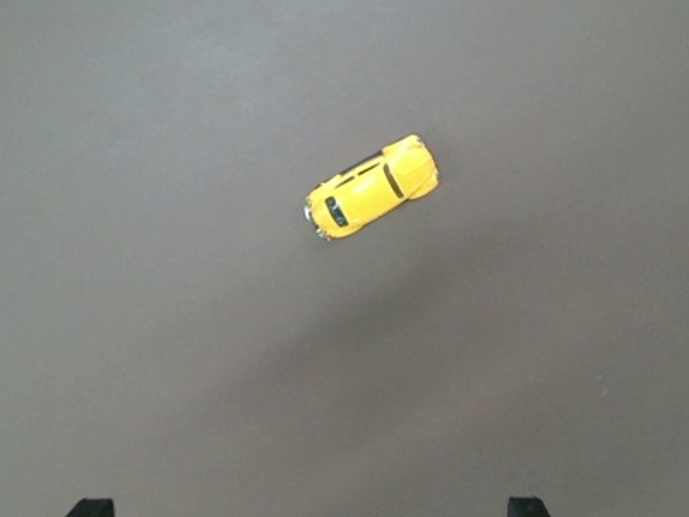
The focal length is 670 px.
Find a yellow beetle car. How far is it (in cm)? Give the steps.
Location: (396, 175)
Endpoints: (308, 221), (431, 157)
Span in pixels = √((431 - 308)² + (221 - 157)²) = 139 px
True span ≈ 11.1 cm
Depth = focal length · true span / span in pixels = 670 · 11.1 / 139 = 53.5 cm
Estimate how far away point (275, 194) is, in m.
0.541
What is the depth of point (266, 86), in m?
0.523
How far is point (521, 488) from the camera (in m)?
0.606
